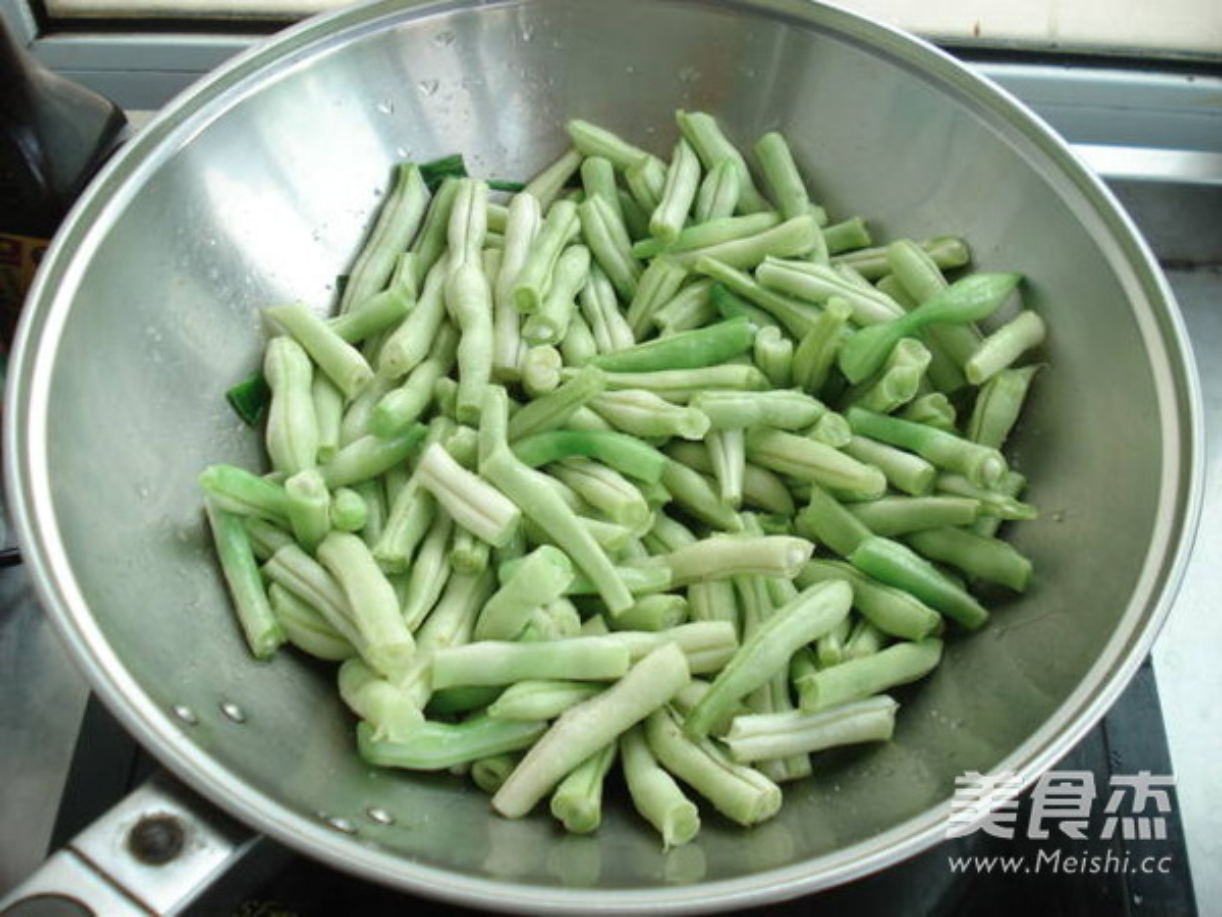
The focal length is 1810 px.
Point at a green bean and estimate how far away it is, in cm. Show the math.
Location: (544, 502)
Edges: (481, 416), (624, 608)
Span in the image = sqrt((624 - 481)**2 + (608 - 416)**2) = 239 px
Physical span ~ 6.4 cm
Depth = focal length * physical span / span in the image = 1810 * 6.4 / 239 = 48.5 cm
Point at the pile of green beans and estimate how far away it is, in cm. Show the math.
Location: (628, 479)
Edges: (218, 547), (1019, 412)
Span in the image = sqrt((1019 - 218)**2 + (547 - 412)**2) = 812 px
Physical span ~ 22.8 cm
Depth = focal length * physical span / span in the image = 1810 * 22.8 / 812 = 50.8 cm
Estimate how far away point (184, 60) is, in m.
0.65
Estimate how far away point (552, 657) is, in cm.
47.0
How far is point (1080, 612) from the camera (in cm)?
48.0
